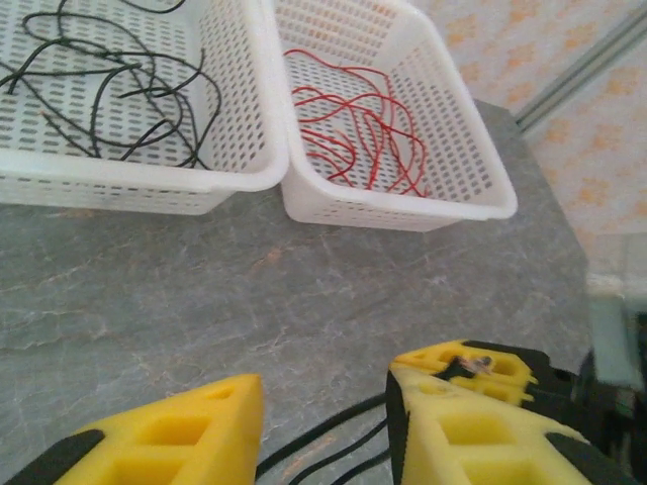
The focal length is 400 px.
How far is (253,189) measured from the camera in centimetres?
27.5

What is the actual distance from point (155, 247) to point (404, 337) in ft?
0.832

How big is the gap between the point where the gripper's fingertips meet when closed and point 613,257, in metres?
0.103

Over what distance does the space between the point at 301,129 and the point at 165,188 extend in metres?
0.250

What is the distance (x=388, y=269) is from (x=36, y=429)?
0.330 metres

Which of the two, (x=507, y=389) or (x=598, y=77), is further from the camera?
(x=598, y=77)

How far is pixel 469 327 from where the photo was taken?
453 mm

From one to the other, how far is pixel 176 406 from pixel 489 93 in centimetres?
81.9

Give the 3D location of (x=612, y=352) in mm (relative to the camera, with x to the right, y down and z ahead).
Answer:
(86, 32, 115)

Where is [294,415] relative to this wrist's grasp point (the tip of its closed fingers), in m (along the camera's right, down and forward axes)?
(-0.020, 0.103, 0.224)

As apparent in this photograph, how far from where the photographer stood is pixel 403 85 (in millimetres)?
559

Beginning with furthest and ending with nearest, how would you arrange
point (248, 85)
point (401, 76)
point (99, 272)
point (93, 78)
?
point (401, 76)
point (93, 78)
point (248, 85)
point (99, 272)

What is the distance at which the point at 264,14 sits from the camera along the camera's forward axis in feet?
1.238

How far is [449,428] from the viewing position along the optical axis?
0.070 meters

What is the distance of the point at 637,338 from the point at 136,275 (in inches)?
12.18

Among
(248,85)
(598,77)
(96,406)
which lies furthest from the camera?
(598,77)

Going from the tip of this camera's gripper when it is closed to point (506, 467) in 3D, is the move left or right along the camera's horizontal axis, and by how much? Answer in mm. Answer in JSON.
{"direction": "right", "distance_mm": 27}

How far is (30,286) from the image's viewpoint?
27.8 cm

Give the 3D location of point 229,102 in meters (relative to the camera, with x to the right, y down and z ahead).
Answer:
(-0.084, -0.133, 0.374)

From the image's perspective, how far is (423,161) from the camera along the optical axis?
51.2cm

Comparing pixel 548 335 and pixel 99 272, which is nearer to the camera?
pixel 99 272

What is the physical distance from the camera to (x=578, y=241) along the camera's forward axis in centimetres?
66.3

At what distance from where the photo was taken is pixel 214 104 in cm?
39.7

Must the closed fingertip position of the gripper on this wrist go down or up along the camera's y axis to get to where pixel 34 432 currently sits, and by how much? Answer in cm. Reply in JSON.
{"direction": "down", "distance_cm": 8.2}

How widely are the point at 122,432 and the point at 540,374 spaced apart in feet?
0.529

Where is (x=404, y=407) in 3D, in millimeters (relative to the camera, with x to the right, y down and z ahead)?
(16, 31, 74)
